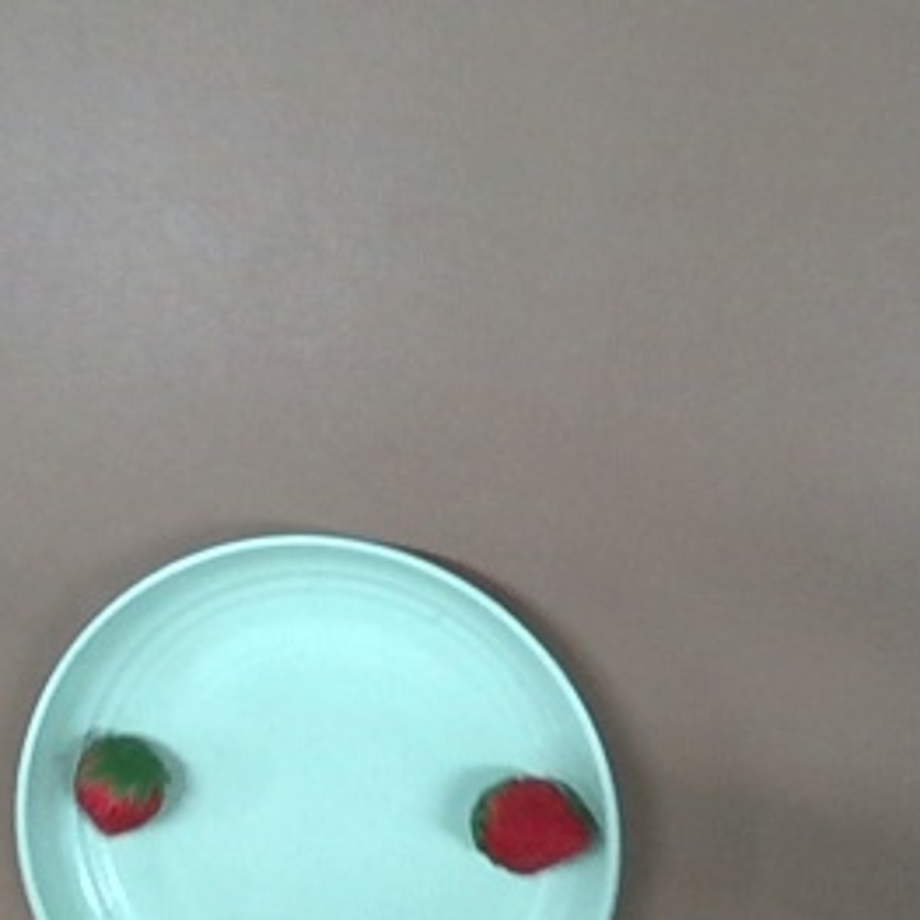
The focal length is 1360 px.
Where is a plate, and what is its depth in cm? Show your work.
Pixel: (330, 704)
Opposite edges: (15, 832), (620, 832)
Apparent size = 620 - 15 = 605 px
Physical size ~ 19.9 cm
Distance = focal length * physical size / apparent size = 1360 * 19.9 / 605 = 44.7 cm
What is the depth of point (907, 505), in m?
0.424
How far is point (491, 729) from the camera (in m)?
0.446
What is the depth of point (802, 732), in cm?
44.0
